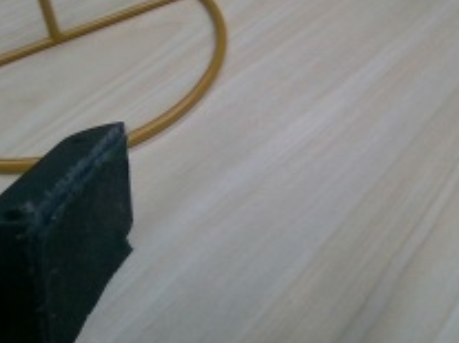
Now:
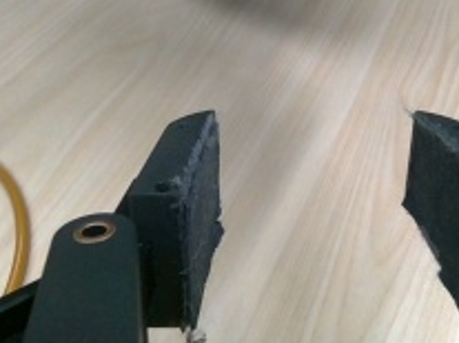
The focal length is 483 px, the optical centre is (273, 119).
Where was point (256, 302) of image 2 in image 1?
[418, 130]
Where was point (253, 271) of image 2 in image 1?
[417, 110]
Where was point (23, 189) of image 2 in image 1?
[220, 12]
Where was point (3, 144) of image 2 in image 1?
out of view
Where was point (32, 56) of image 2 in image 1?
out of view
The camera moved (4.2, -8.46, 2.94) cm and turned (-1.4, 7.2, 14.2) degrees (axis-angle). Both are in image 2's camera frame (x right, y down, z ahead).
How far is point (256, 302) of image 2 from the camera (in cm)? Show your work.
Same point in image 1: (418, 130)
Lens distortion: small
With the camera's turn undone = (418, 130) rotated by (1.4, -7.2, -14.2) degrees = (351, 91)
Parallax in y = 91 − 302 = -211 px
Pixels from centre = 91 − 119 = -28 px
Depth = (focal length × move down − pixels from centre × move ahead) / parallax = (483 × (-8.46) − (-28) × 2.94) / (-211) = (-4086.18 − (-82.32)) / (-211) = -4003.86 / (-211) = 19.0 cm
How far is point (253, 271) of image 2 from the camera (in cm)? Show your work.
Same point in image 1: (417, 110)
Lens distortion: small
With the camera's turn undone = (417, 110) rotated by (1.4, -7.2, -14.2) degrees = (346, 72)
Parallax in y = 72 − 271 = -199 px
Pixels from centre = 72 − 119 = -47 px
Depth = (focal length × move down − pixels from centre × move ahead) / parallax = (483 × (-8.46) − (-47) × 2.94) / (-199) = (-4086.18 − (-138.18)) / (-199) = -3948 / (-199) = 19.8 cm
